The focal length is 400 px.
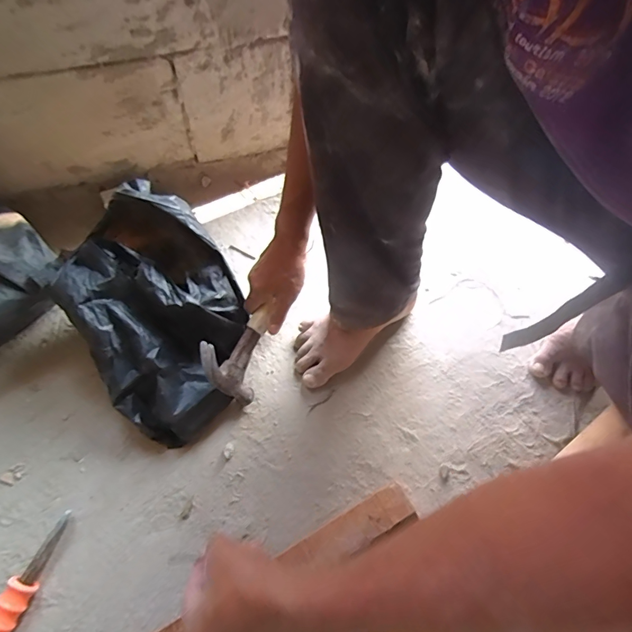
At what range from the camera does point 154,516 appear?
1.639 feet

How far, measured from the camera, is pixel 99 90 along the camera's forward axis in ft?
1.90

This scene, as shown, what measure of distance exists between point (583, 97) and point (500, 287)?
511 mm

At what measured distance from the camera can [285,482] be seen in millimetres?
528

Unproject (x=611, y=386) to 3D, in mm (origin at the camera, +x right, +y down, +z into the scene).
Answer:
(358, 85, 485)

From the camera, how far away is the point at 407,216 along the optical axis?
39.0 cm

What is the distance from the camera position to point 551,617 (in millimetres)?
209

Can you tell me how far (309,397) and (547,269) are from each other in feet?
1.44

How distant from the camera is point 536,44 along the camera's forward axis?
0.20m

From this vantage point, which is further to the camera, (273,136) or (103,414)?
(273,136)

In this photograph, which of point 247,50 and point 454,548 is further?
point 247,50

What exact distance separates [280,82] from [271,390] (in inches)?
19.38

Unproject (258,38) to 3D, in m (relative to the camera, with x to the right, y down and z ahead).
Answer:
(-0.083, -0.401, 0.577)

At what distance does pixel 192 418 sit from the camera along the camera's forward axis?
1.766ft

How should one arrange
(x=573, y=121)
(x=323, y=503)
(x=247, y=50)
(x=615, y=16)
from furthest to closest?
(x=247, y=50) > (x=323, y=503) > (x=573, y=121) > (x=615, y=16)

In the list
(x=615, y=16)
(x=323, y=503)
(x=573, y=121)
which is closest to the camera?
(x=615, y=16)

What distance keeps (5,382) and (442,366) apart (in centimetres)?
63.3

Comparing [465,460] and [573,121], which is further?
[465,460]

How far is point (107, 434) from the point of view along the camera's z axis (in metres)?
0.54

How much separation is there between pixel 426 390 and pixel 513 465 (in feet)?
0.49

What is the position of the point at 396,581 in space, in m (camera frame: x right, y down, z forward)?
(0.052, 0.174, 0.261)

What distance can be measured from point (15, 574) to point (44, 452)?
13.5 centimetres

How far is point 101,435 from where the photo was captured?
541 millimetres
